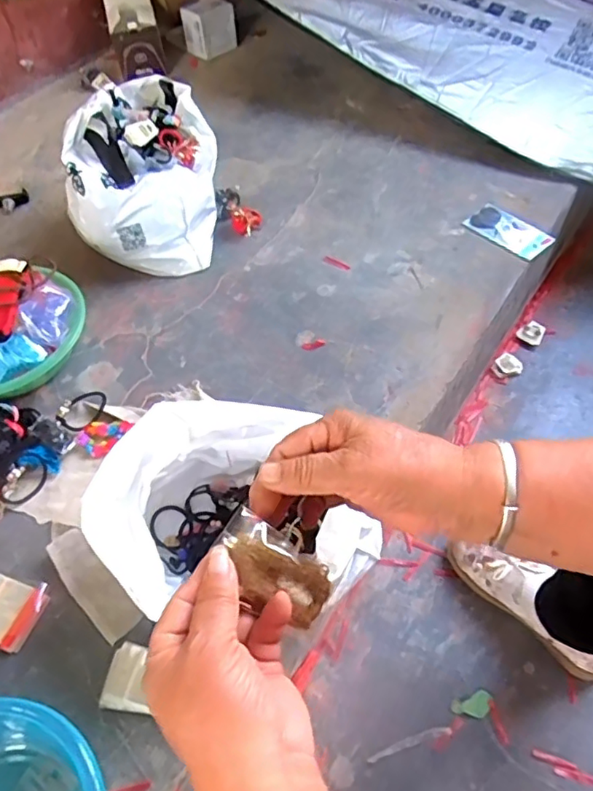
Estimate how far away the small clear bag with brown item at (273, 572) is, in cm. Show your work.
Endpoints: (236, 510), (309, 626)
Actual span ≈ 7.8 cm
Apparent span = √((309 − 236)² + (626 − 510)²) = 137 px
Focal length ≈ 560 px
Distance from the camera = focal length × actual span / apparent span = 560 × 7.8 / 137 = 31.9 cm
